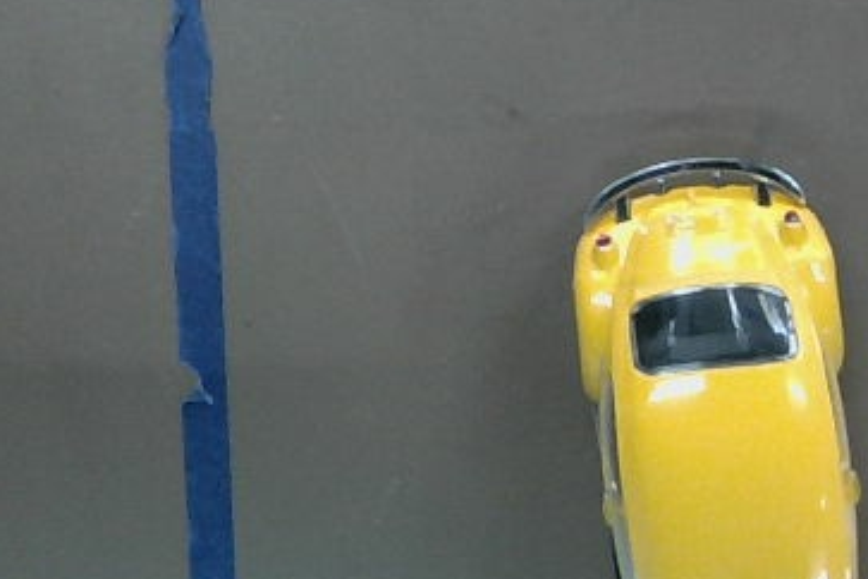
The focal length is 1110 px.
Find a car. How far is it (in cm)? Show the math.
Location: (706, 271)
Edge pixels: (604, 490), (848, 462)
Apparent size = √((848 − 604)² + (490 − 462)²) = 246 px
Actual size ≈ 4.3 cm
Depth = focal length × actual size / apparent size = 1110 × 4.3 / 246 = 19.4 cm
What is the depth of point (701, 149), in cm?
21.7
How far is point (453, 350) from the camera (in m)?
0.224
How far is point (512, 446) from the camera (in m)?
0.225
